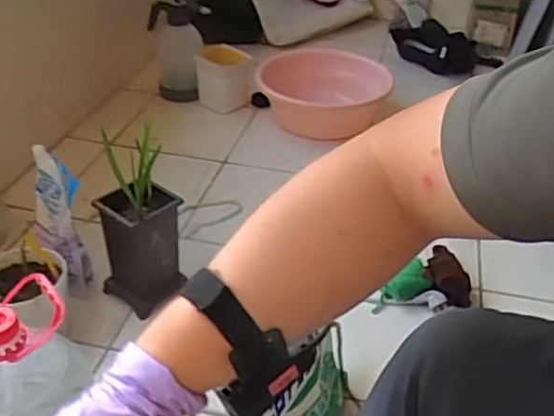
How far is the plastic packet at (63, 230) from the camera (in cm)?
110.8
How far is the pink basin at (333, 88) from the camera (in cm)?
178.0
